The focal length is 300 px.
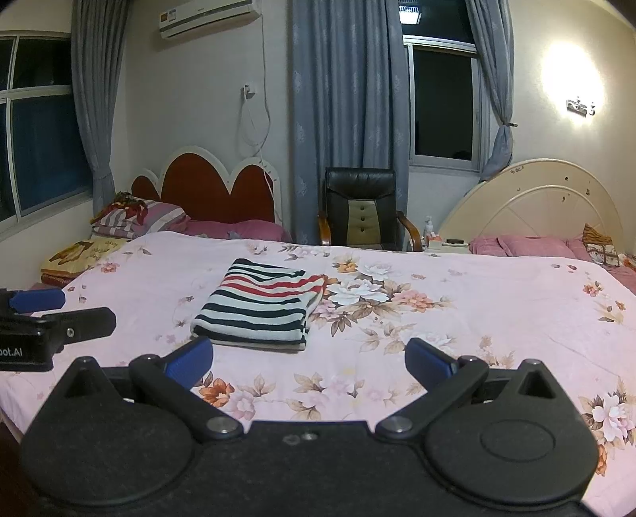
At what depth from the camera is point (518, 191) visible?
5.500ft

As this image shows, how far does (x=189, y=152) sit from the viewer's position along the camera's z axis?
6.624 ft

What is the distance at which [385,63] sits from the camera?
149.6cm

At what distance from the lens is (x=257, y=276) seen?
26.55 inches

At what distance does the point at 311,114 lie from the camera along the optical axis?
1.720 meters

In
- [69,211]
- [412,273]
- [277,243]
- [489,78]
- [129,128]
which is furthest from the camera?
[129,128]

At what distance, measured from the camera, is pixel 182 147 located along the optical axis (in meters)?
2.038

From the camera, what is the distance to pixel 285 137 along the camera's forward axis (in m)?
1.912

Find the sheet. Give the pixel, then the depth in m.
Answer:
(477, 310), 0.574 m

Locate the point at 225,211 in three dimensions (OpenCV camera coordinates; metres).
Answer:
(-0.649, -0.446, 2.121)

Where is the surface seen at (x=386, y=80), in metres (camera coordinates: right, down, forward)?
(0.464, -1.199, 1.546)

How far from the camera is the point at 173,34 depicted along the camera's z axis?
155.2 cm

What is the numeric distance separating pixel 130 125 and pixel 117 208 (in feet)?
2.991

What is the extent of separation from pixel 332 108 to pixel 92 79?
1889mm

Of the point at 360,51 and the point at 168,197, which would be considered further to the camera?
the point at 168,197

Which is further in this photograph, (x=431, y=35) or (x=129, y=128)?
(x=129, y=128)

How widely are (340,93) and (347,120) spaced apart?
0.187 m

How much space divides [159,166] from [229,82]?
35.29 inches
